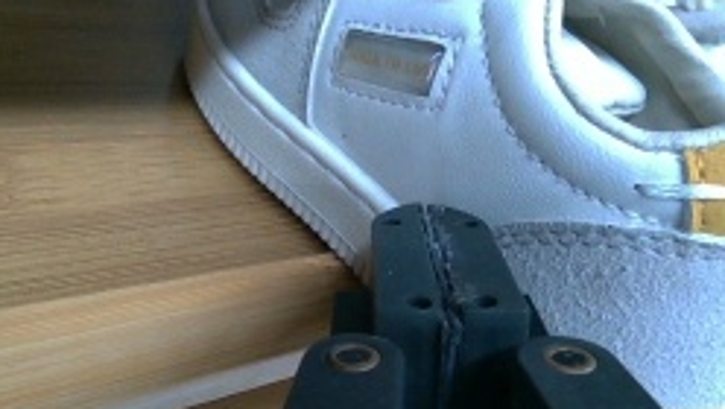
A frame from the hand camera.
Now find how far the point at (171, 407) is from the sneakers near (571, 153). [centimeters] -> 7.7 centimeters
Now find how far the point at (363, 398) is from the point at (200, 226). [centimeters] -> 7.6 centimeters
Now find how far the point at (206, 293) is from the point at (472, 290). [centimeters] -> 5.5 centimeters
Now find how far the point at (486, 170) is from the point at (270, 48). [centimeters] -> 5.1 centimeters
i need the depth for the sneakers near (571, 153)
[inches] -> 3.9 inches
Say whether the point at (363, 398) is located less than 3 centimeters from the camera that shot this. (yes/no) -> No
